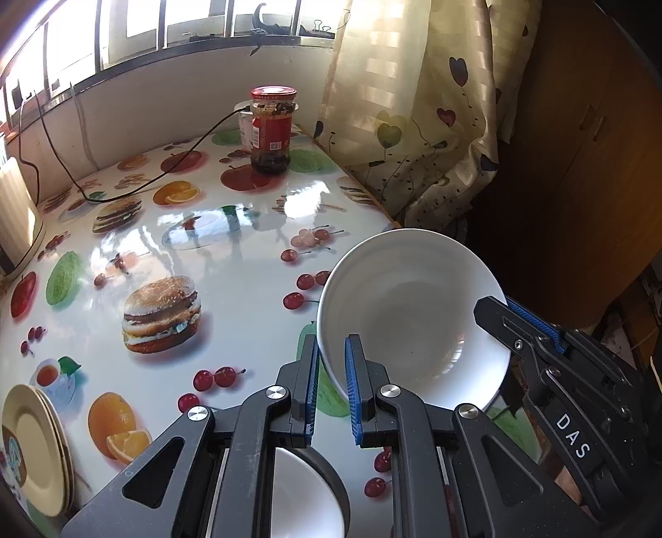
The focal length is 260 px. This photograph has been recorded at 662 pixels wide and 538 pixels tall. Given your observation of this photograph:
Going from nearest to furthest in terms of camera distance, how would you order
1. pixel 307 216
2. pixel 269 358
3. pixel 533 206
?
1. pixel 269 358
2. pixel 307 216
3. pixel 533 206

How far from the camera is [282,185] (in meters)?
0.361

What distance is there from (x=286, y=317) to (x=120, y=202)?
0.347 m

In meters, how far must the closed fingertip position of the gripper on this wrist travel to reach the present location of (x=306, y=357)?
0.031

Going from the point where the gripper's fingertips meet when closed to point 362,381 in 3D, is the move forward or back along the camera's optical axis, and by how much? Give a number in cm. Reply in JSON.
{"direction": "back", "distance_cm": 4.6}

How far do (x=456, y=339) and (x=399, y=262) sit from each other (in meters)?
0.065

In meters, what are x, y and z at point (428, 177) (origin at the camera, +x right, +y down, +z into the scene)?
(0.220, -0.221, 0.502)

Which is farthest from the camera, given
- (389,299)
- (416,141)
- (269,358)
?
(416,141)

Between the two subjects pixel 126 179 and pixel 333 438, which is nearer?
pixel 333 438

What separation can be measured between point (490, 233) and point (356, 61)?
69.8 cm

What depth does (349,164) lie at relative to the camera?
51.0cm

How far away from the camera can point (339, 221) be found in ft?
1.070

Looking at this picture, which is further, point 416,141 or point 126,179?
point 416,141

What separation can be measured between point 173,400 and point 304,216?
261 mm

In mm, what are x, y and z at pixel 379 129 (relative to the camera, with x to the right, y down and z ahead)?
(97, -284, 424)

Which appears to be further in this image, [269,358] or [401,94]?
[401,94]

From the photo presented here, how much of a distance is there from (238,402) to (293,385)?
0.133 m

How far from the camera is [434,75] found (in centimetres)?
39.2

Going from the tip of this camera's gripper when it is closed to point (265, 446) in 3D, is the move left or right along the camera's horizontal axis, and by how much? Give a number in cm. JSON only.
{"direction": "left", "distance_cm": 1.7}

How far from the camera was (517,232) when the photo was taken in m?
0.680

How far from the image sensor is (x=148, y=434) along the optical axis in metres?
0.145

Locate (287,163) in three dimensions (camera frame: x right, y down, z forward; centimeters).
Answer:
(-6.7, -18.4, 37.8)

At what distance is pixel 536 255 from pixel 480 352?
30.97 inches

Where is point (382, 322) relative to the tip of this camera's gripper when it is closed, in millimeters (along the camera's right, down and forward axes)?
(33, -7, 22)

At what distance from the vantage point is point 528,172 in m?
0.583

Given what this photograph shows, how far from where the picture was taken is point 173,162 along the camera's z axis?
377 millimetres

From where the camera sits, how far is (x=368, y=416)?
70 millimetres
